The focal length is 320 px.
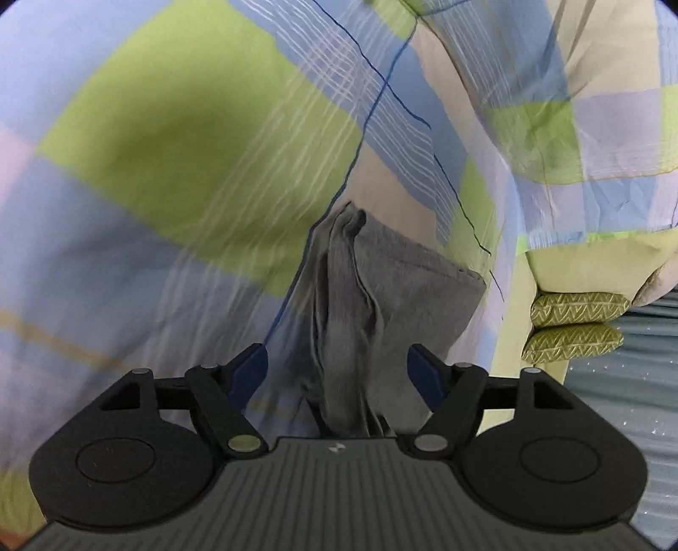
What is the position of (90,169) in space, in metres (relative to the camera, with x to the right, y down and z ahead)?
(-0.114, -0.051, 0.104)

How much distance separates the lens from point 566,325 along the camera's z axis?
851 mm

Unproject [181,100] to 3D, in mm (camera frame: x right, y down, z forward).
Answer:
(-83, -94, 131)

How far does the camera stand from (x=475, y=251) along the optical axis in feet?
1.297

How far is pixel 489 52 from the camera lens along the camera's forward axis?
0.274 m

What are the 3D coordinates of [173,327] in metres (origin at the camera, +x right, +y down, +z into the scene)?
(-0.081, 0.023, 0.138)

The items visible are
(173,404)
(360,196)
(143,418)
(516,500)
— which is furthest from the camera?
(360,196)

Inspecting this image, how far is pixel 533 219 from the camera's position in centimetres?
53.5

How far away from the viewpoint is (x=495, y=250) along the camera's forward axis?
45.2 cm

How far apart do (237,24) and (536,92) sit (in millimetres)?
364

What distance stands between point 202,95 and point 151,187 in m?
0.059

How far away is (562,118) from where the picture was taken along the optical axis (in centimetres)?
31.4

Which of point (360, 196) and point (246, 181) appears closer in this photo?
point (246, 181)

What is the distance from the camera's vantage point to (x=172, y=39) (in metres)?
0.116

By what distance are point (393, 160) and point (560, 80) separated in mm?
267

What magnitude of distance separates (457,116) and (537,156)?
0.175 m

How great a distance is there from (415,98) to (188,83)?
233 millimetres

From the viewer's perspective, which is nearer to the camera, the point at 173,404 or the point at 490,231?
the point at 173,404

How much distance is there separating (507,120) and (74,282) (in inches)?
19.90

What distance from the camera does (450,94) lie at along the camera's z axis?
33.0 cm

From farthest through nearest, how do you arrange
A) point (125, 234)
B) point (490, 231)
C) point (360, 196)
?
point (490, 231) → point (360, 196) → point (125, 234)

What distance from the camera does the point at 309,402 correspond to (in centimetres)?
19.4

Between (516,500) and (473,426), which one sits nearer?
(516,500)
